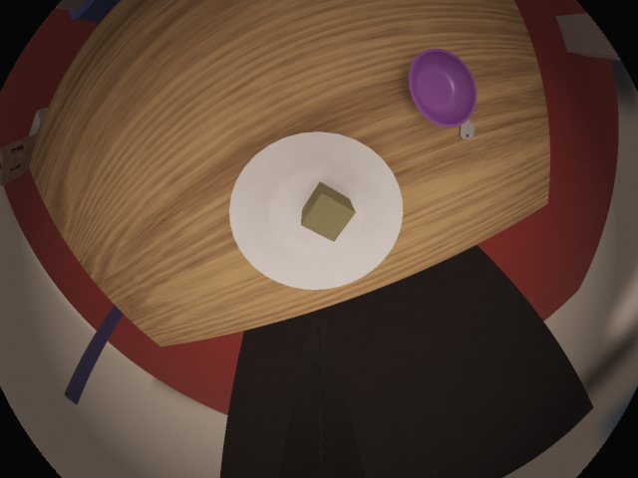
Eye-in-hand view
need distance the block seen at 327,212 to the bowl seen at 443,88
(Unit: meters) A rough figure will do. Just the number.
0.18
I need to know: is the plate seen at 285,195 over 0.4 meters from the camera? Write 1 for yes and 0 for no.
0
From where this photo was taken, how far away is the key seen at 467,130, in meters? A rough figure will do. Just the number.
0.18
The bowl seen at 443,88 is how far from the camera, in meters? A rough figure will do. Just the number.
0.16
how far is it the plate seen at 285,195 to the key seen at 467,130
(Unit: meters) A rough figure will do. Just the number.
0.21
What's the camera depth reading for the block seen at 327,212, in meters? A rough figure will do. Just the number.
0.19
depth from camera for point 375,80
(Unit: meters) A rough figure will do. Just the number.
0.16
What's the length of the vector from point 280,294 to point 447,147, in meters? A rough figure will do. Just the number.
0.28
